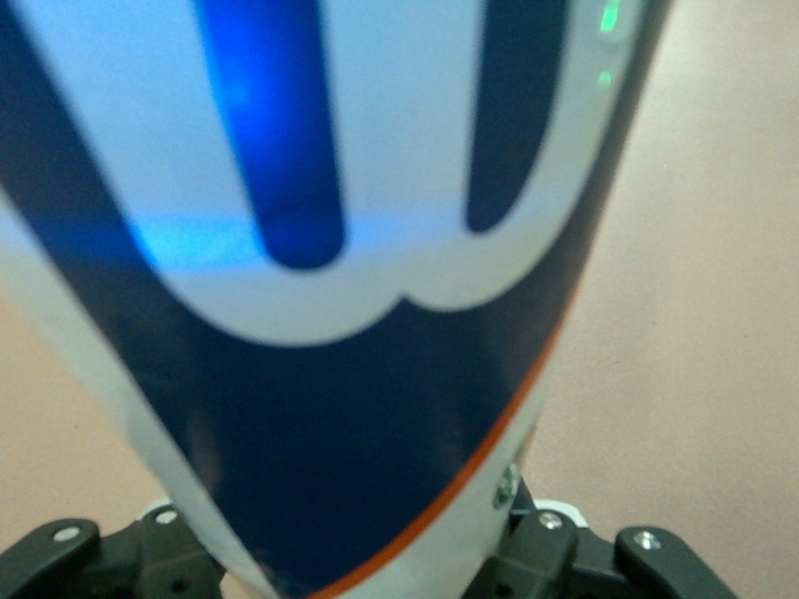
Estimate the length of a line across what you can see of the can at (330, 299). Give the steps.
True size ≈ 7.1 cm
Edge pixels: (19, 299), (572, 299)
Size in the image = 572 - 19 = 553 px
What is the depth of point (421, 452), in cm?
6.7
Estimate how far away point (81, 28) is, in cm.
3.8
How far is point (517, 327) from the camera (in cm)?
6.5
